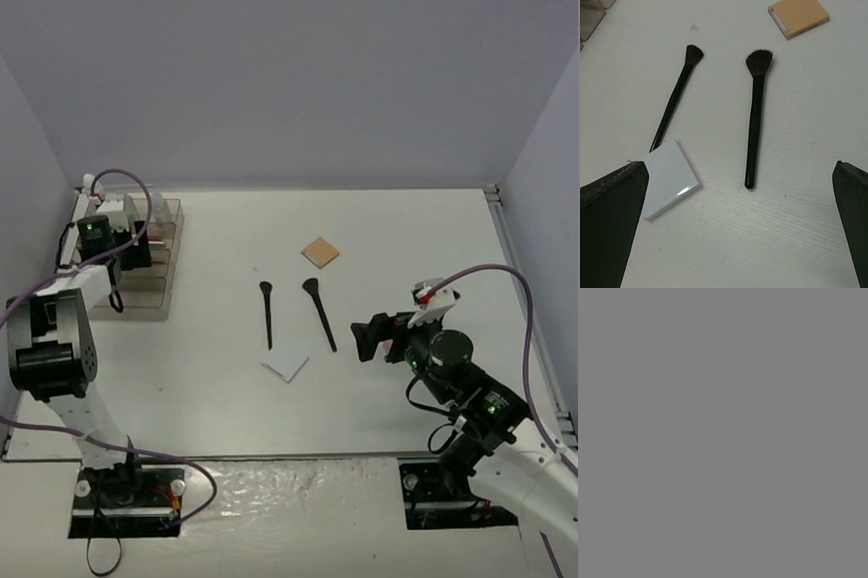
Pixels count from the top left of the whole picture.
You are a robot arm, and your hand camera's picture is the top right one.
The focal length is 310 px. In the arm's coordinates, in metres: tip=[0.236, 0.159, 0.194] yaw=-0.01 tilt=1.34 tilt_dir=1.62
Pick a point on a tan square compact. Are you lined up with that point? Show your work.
Tan square compact: pixel (798, 13)
Spot straight below the gripper: (785, 232)
Error right in the image ≈ 0.039 m
Error up in the image ≈ 0.297 m
Image right, in the arm's axes = (cos(yaw), sin(yaw)) = (cos(-0.01), sin(-0.01)) = (1.000, -0.010)
Image up, in the arm's axes = (-sin(yaw), cos(yaw)) = (0.010, 1.000)
Move = error right × image right + error up × image up = 0.039 × (1.000, -0.010) + 0.297 × (0.010, 1.000) = (0.042, 0.297) m
Target = tip + move = (0.236, 0.159) + (0.042, 0.297) = (0.278, 0.456) m
Length of the move = √(0.042² + 0.297²) = 0.300 m
Lined up (within 0.02 m)? 0.300 ≥ 0.02, so no
